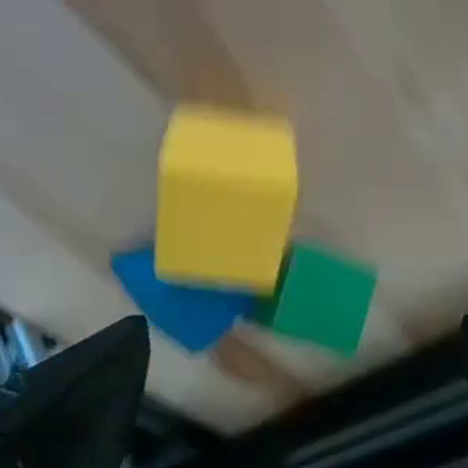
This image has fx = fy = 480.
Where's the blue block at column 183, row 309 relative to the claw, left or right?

left

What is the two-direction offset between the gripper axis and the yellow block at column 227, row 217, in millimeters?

22 mm to the left, 25 mm up

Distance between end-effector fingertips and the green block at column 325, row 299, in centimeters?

~4.5 cm

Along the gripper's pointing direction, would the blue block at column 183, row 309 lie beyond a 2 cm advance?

yes

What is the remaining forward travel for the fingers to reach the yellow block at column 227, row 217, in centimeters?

~1.6 cm

